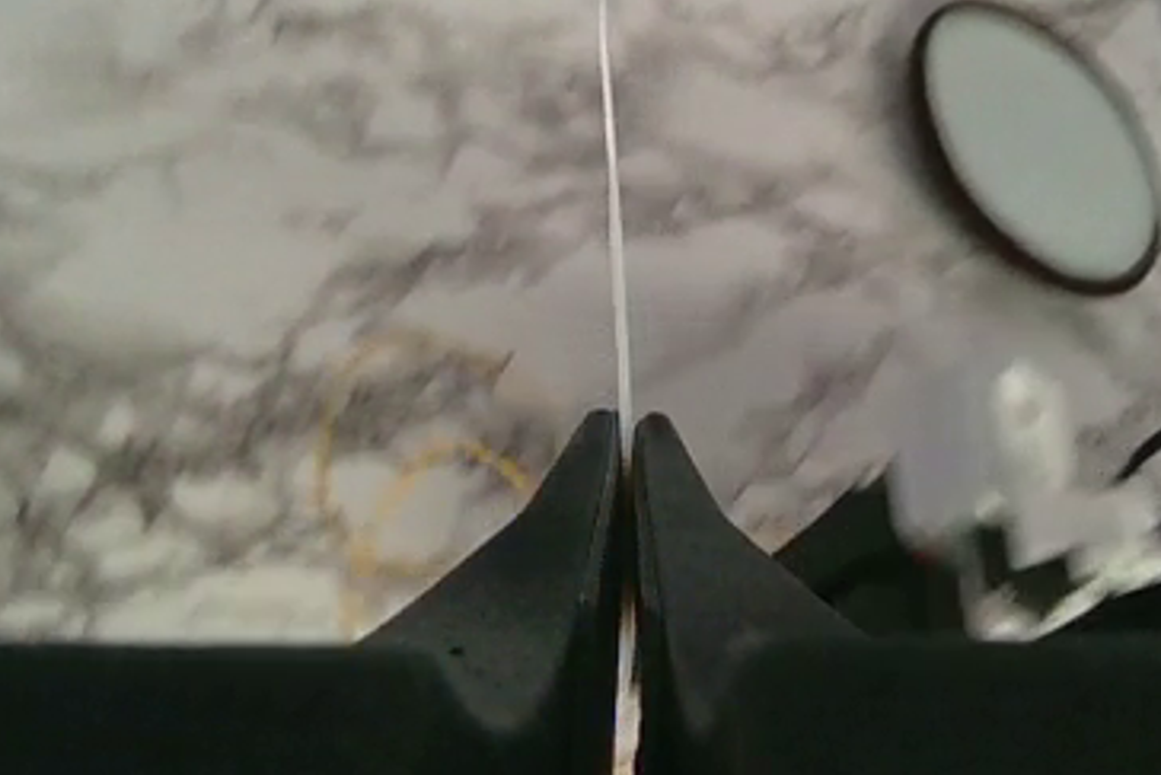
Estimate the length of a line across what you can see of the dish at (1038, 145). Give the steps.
True size ≈ 20.2 cm
Opposite edges: (920, 31), (1152, 264)
Apparent size = sqrt((1152 - 920)^2 + (264 - 31)^2) = 329 px
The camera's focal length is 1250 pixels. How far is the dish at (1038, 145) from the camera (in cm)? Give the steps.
Distance from the camera = focal length * true size / apparent size = 1250 * 20.2 / 329 = 76.7 cm
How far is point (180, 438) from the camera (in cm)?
46.4
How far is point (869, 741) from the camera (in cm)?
3.2
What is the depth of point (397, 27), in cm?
58.7
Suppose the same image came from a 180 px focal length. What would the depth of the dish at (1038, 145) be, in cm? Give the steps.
Distance from the camera = focal length * true size / apparent size = 180 * 20.2 / 329 = 11.1 cm
